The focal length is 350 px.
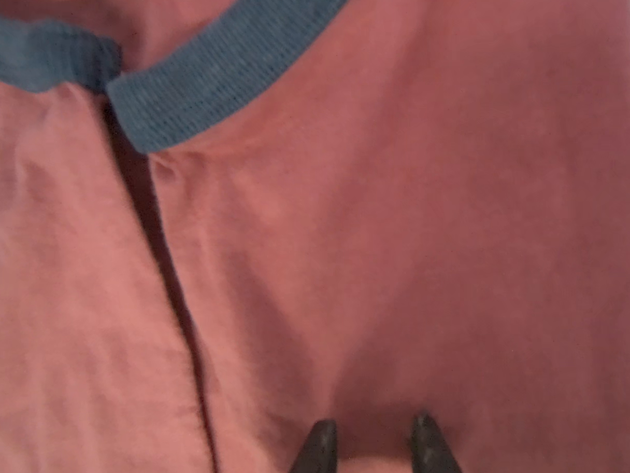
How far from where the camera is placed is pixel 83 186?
0.113 metres

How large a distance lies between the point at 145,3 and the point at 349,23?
0.058 meters

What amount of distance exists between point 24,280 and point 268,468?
0.313ft

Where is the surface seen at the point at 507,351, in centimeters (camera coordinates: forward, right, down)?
(8.0, 4.9, 2.7)

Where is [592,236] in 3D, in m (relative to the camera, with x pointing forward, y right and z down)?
(0.073, 0.066, 0.000)

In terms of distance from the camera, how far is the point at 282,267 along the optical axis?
9.8 centimetres

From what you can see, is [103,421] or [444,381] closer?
[444,381]

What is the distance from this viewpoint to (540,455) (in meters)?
0.078

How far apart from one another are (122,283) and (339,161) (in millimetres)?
74

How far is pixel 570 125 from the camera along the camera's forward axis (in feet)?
0.236

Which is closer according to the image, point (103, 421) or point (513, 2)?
point (513, 2)

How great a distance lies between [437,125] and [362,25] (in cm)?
2.9

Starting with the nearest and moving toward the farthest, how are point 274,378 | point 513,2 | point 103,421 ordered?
point 513,2
point 274,378
point 103,421

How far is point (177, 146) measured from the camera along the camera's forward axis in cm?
9.9

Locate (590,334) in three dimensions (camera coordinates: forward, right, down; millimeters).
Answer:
(74, 67, 22)

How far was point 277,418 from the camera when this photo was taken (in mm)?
99

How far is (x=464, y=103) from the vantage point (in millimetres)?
79

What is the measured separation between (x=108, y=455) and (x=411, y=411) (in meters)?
0.100

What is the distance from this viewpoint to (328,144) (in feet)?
0.299

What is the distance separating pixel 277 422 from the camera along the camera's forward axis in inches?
3.89

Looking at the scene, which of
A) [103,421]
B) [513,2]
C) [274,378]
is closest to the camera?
[513,2]

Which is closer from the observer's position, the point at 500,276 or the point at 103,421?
the point at 500,276
